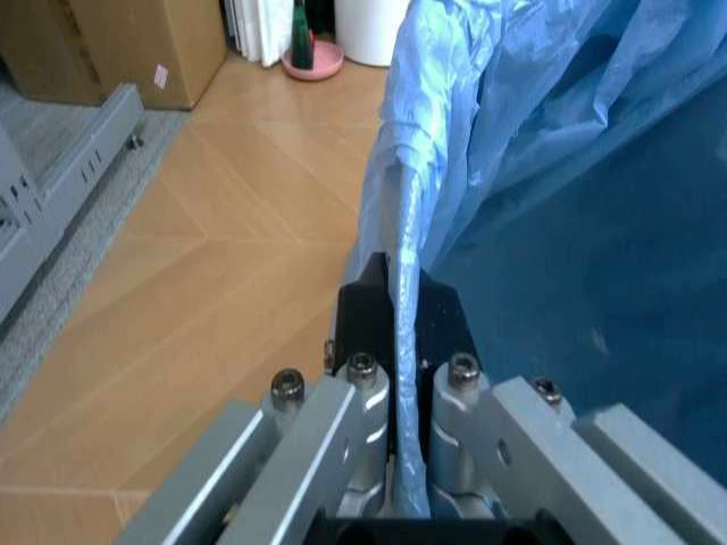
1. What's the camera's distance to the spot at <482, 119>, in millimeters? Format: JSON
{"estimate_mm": 154}
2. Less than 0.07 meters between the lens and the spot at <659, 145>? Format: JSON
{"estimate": false}
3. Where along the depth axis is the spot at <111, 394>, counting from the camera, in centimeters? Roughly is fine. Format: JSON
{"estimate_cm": 58}
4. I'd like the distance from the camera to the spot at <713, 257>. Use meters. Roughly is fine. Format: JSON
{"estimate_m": 0.17}
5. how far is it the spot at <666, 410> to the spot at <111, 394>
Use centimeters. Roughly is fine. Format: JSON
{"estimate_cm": 69}
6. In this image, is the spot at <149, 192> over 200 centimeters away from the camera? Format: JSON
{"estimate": false}
